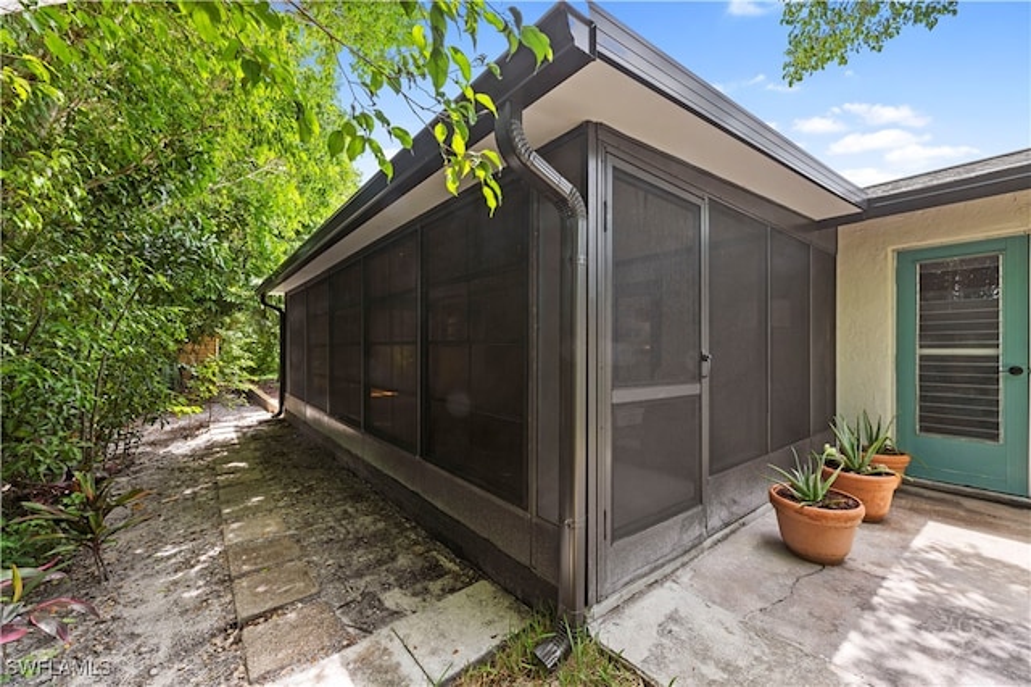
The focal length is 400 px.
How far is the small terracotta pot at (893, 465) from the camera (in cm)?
333.2
